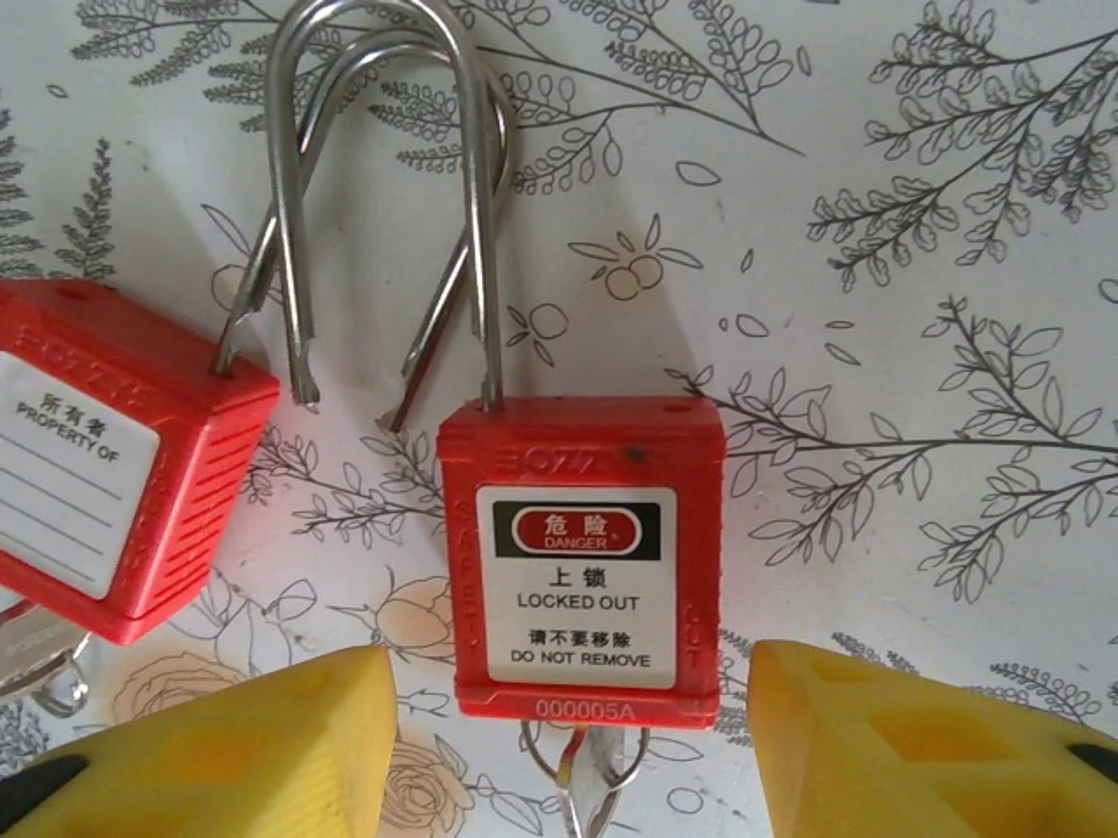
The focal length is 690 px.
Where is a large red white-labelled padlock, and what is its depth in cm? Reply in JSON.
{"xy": [126, 444], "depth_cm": 9.8}
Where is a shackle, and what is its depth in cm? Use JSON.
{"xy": [386, 44], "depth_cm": 9.9}
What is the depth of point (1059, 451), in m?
0.101
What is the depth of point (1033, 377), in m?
0.099
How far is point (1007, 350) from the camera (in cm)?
9.9
